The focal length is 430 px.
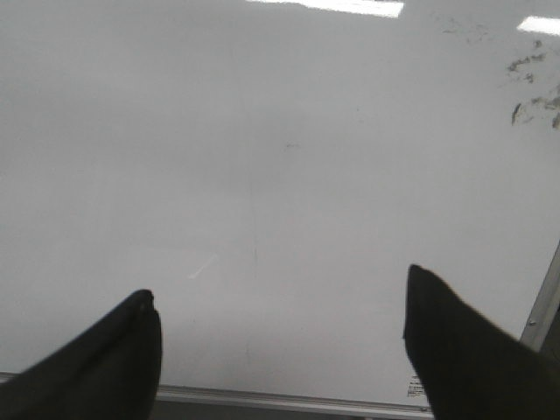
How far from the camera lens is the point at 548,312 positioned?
14.70 inches

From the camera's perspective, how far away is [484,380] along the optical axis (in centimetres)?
7.7

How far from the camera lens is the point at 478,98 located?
0.984ft

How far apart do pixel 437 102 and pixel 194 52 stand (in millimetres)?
170

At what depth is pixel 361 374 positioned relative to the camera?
1.337 feet

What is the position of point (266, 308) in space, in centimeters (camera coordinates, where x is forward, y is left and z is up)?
(37.7, 1.0, -9.5)

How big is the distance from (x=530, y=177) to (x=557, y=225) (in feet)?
0.165

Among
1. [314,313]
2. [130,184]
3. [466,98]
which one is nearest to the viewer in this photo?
[466,98]

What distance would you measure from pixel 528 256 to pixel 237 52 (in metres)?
0.278

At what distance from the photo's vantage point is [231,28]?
284mm

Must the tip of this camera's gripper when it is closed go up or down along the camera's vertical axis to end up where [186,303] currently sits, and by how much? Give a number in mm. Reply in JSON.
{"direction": "down", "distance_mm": 58}

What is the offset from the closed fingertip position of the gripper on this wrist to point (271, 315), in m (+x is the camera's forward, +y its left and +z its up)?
(0.264, 0.008, -0.070)

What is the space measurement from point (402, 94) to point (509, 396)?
0.258m

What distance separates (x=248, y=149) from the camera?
31.8 centimetres

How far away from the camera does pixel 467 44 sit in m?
0.286

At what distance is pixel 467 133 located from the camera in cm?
31.0

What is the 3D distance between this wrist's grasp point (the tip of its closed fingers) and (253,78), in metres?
0.215

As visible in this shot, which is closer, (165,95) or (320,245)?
(165,95)

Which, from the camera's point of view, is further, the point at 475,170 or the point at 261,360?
the point at 261,360

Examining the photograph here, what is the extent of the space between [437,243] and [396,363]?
129mm

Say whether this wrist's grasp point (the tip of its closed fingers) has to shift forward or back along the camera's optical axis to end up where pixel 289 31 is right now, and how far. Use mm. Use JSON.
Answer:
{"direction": "forward", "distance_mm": 168}

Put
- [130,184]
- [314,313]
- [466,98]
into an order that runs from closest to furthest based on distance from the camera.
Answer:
1. [466,98]
2. [130,184]
3. [314,313]

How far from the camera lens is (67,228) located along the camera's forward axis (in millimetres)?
347

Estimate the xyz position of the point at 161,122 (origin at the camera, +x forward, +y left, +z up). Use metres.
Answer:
(0.311, 0.083, 0.055)

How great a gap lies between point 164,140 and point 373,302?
8.62 inches

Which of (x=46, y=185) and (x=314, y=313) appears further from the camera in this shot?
(x=314, y=313)

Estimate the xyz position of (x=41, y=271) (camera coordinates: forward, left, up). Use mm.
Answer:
(365, 198, -60)
